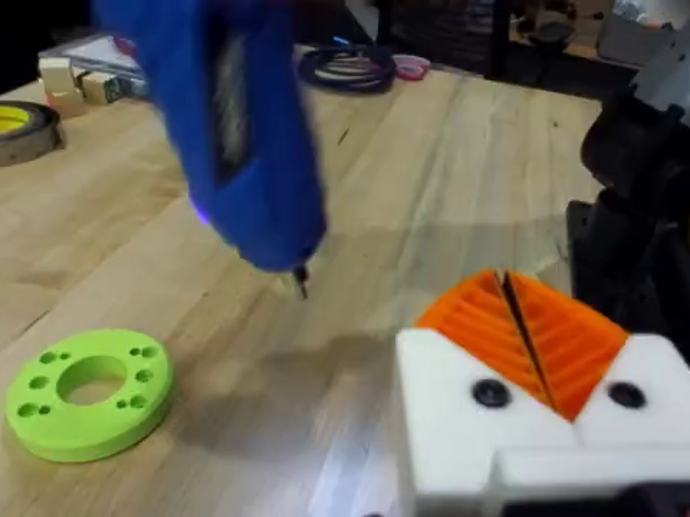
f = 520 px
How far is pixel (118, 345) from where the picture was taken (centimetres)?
~34.2 cm
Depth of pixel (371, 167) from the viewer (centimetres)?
~60.5 cm
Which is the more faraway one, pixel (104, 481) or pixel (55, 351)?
pixel (55, 351)
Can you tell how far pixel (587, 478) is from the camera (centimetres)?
~10.1 cm
